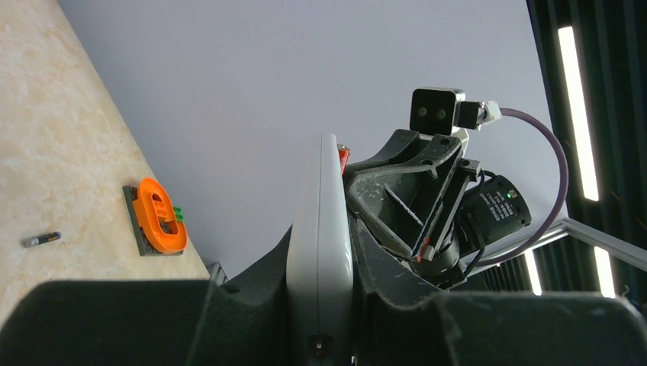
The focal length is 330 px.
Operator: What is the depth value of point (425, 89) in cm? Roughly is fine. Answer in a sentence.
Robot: That's 30 centimeters.
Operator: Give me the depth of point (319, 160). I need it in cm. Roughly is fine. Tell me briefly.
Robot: 15 centimeters.
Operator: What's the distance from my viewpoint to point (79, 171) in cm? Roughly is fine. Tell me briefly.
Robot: Maybe 48 centimeters.
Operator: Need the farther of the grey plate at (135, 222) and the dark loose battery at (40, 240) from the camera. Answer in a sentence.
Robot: My answer is the grey plate.
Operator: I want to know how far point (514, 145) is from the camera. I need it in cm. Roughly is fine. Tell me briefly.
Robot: 86 centimeters.
